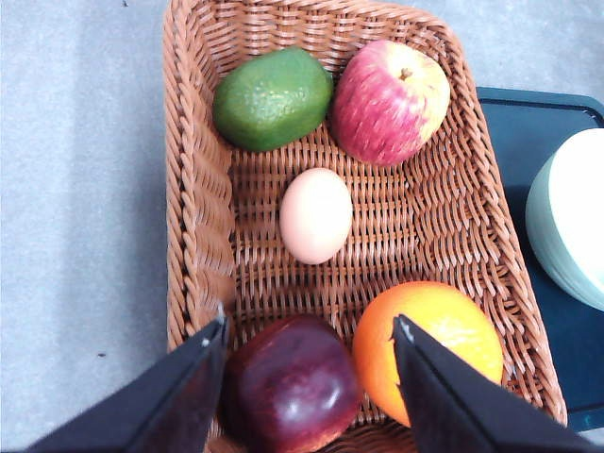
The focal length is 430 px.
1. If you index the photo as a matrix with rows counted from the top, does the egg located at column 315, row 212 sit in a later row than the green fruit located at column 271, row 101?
yes
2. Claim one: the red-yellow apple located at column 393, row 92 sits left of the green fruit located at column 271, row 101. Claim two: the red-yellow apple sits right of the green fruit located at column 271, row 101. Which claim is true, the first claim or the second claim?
the second claim
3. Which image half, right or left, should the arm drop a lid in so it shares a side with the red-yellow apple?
right
